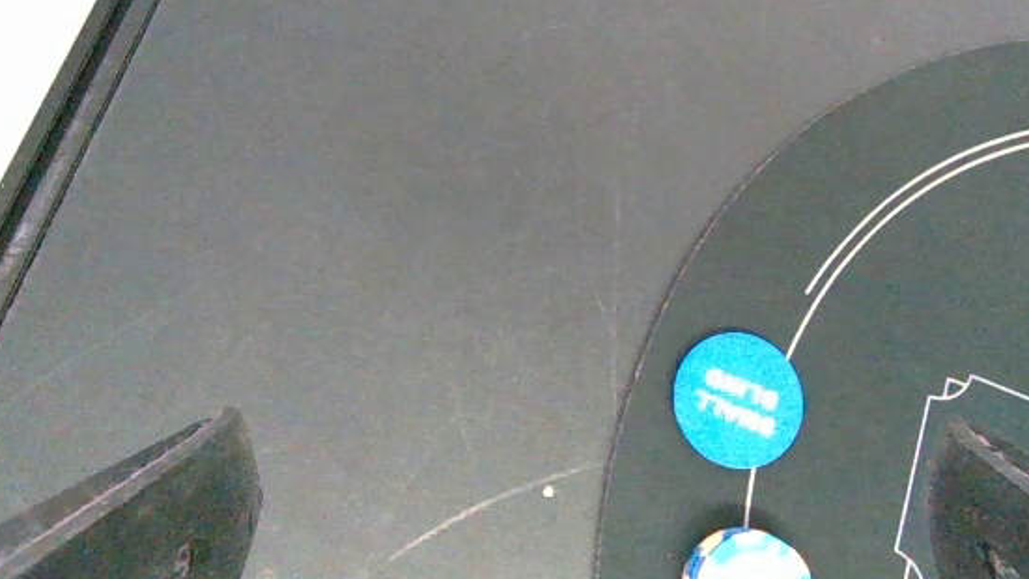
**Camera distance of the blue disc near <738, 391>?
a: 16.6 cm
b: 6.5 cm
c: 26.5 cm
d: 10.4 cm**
c: 26.5 cm

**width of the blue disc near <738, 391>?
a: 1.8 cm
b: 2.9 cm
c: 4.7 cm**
c: 4.7 cm

